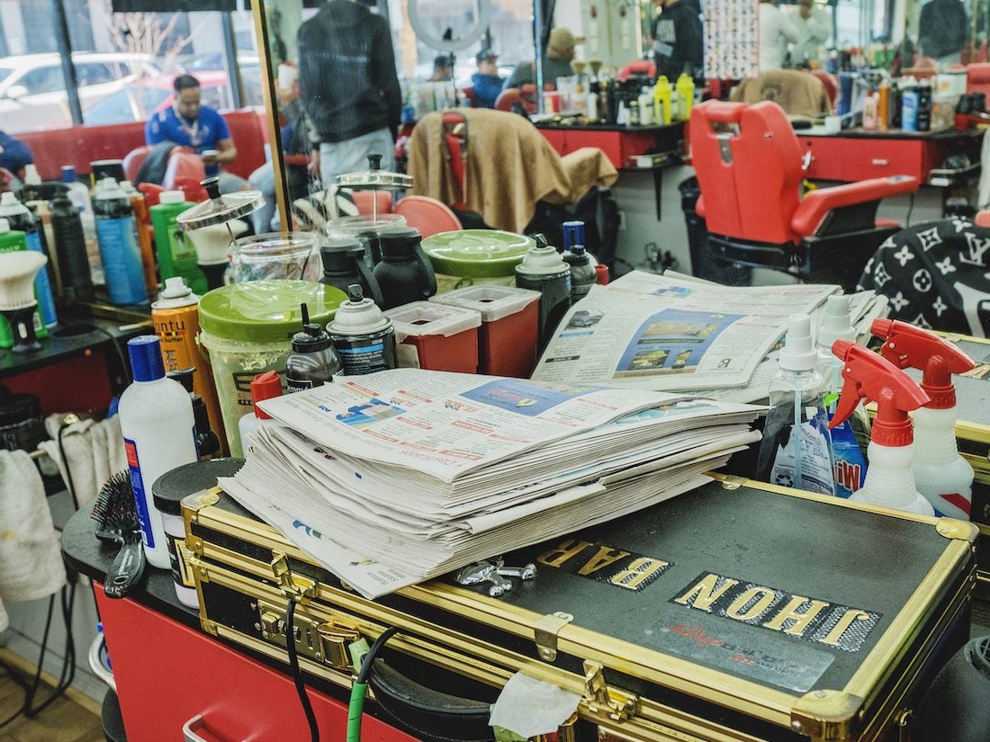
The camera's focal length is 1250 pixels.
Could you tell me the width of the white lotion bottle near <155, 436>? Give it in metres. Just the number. 0.060
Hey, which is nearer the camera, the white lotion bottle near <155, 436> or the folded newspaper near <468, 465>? folded newspaper
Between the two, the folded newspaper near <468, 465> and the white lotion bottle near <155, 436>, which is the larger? folded newspaper
